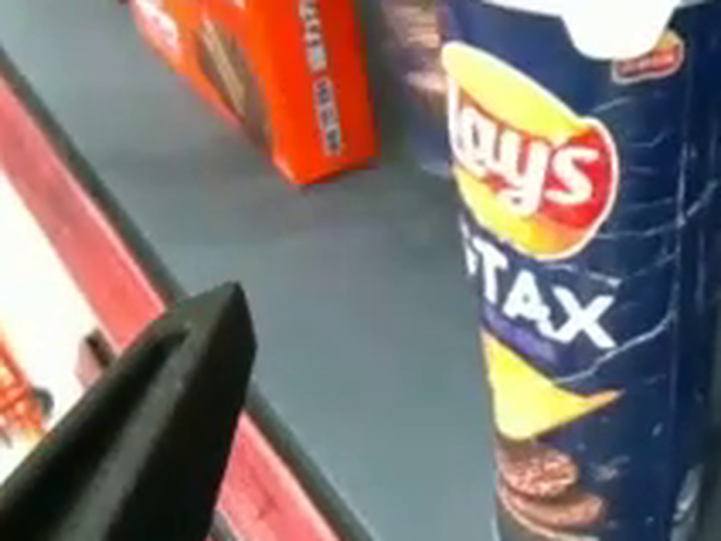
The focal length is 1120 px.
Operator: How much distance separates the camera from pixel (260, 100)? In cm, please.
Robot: about 49.4 cm
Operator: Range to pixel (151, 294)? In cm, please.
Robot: about 47.7 cm
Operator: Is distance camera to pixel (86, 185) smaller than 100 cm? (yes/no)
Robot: yes
